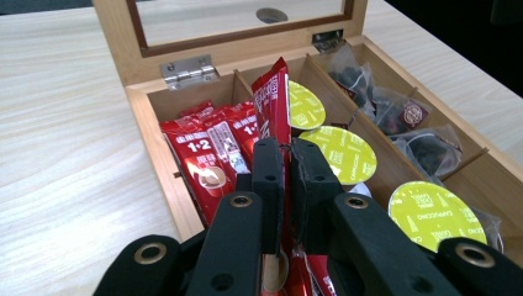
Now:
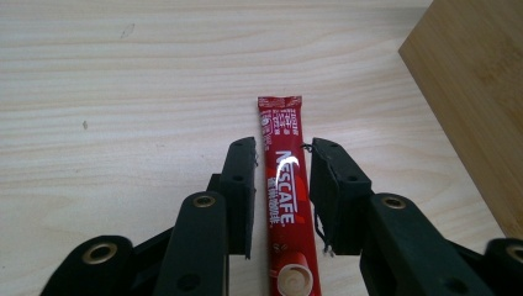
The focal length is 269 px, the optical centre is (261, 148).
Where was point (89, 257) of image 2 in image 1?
on the gripper
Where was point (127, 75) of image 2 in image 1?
out of view
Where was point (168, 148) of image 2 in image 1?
out of view
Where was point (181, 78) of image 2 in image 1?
out of view
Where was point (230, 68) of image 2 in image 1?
out of view
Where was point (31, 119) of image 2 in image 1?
out of view
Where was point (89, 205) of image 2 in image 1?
out of view
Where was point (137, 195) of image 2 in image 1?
out of view
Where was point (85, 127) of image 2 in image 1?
out of view
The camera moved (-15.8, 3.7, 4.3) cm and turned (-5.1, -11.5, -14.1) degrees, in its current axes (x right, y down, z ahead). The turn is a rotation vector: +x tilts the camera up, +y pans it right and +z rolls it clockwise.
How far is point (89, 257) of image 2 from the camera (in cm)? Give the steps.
In image 1: it moves with the camera, so can't triangulate
Estimated depth ≈ 5.6 cm
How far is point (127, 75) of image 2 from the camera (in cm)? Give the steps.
In image 1: out of view, so can't triangulate
Estimated depth ≈ 17.2 cm
